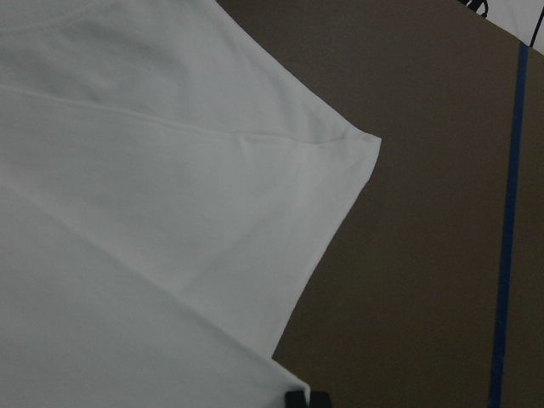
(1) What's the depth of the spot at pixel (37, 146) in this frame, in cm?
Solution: About 19.4 centimeters.
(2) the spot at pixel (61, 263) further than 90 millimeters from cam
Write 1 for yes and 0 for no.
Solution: 1
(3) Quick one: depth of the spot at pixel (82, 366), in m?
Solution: About 0.177 meters.
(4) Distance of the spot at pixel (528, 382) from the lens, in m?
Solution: About 0.266 meters.
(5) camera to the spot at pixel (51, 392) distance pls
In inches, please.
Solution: About 6.7 inches.
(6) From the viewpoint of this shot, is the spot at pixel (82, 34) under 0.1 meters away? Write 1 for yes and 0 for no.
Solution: 0
